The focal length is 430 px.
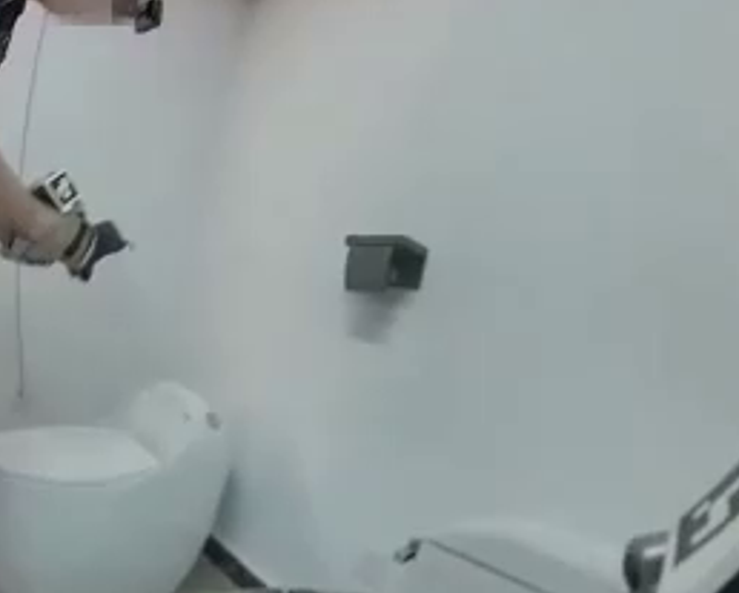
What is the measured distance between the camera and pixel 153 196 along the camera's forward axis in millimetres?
1663

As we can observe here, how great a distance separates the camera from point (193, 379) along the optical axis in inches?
62.07

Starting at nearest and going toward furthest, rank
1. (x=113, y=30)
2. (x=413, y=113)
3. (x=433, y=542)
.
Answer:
1. (x=433, y=542)
2. (x=413, y=113)
3. (x=113, y=30)

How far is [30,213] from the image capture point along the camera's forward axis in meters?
0.635

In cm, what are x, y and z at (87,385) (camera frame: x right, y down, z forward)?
(-112.2, 33.0, 145.6)

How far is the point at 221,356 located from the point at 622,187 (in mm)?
1305

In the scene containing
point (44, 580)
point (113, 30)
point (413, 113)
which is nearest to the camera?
point (44, 580)

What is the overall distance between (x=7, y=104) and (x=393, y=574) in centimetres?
199.0

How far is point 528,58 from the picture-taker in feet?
3.441

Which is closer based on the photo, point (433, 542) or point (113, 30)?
point (433, 542)

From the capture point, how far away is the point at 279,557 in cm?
110.9

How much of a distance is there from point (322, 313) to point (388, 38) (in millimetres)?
919

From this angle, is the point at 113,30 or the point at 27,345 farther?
the point at 113,30

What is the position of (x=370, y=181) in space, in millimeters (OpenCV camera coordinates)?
(9, -330, 1260)

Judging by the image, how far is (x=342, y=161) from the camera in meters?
1.346

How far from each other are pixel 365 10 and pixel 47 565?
6.446 ft

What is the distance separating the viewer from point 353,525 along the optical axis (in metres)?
1.006

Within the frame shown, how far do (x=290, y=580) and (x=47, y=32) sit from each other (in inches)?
84.81

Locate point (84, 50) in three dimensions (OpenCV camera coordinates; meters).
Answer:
(-1.065, -1.042, 1.411)

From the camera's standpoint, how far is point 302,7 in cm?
171.9

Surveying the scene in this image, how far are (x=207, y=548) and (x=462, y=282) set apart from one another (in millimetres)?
1219

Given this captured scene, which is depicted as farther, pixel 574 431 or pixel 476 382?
pixel 476 382

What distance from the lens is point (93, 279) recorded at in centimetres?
148.6
